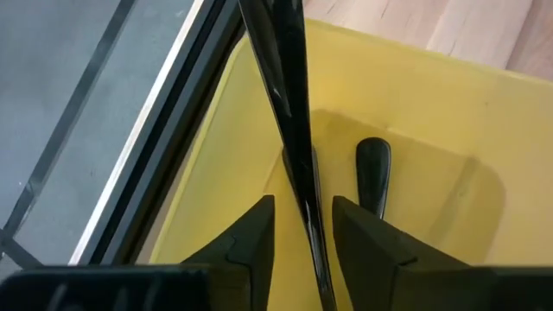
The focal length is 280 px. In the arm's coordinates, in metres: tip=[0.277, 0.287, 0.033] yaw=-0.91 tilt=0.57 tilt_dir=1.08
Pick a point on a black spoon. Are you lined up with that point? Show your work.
Black spoon: at (273, 16)
Spot straight below the gripper: (304, 206)
Gap right in the picture ≈ 0.000 m
Gap up in the picture ≈ 0.052 m
Picture right, in the arm's axes = (cos(yaw), sin(yaw)) = (cos(-0.91), sin(-0.91)) = (0.614, -0.790)
Picture up, in the arm's axes = (-sin(yaw), cos(yaw)) = (0.790, 0.614)
Move = gap right * picture right + gap up * picture up = 0.000 * (0.614, -0.790) + 0.052 * (0.790, 0.614) = (0.041, 0.032) m
New position = tip + move = (0.277, 0.287) + (0.041, 0.032) = (0.318, 0.319) m
Distance to move = sqrt(0.041^2 + 0.032^2) = 0.052 m
Lined up (within 0.02 m)? 0.052 >= 0.02, so no
